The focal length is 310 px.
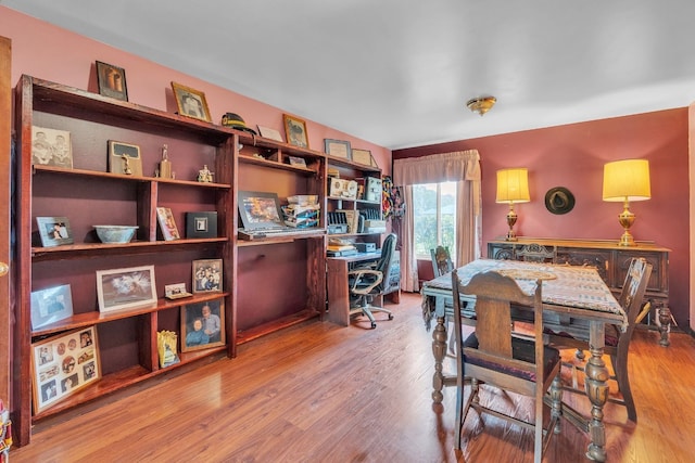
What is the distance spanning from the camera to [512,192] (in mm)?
3754

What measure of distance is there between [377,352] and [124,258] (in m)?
2.10

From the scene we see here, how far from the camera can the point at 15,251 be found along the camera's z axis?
1.61 metres

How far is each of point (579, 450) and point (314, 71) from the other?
292cm

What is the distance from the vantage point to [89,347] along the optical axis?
2021 mm

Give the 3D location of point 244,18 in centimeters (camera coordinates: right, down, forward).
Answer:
(-60, -125, 184)

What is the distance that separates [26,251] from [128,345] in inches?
38.8

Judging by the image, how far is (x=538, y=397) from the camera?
1425 mm

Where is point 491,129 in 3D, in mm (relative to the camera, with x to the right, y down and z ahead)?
(1860, -1319, 4055)

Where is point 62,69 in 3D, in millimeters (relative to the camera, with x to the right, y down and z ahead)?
(-1745, -990, 1920)

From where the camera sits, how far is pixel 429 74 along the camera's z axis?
252 cm

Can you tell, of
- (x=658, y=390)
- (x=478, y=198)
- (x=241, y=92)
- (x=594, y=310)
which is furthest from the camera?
(x=478, y=198)

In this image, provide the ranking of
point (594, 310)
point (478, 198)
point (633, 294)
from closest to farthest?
point (594, 310) → point (633, 294) → point (478, 198)

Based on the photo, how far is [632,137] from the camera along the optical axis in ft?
11.2

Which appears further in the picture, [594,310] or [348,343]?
[348,343]

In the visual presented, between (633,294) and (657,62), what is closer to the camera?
(633,294)

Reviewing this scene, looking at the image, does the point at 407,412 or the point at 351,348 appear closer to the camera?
the point at 407,412

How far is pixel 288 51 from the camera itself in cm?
220

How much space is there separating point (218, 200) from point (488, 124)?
3.21m

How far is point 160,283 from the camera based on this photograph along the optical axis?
2.42m

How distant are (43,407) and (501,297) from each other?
8.20ft

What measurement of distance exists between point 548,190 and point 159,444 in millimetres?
4436

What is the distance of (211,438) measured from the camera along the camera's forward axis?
5.51ft
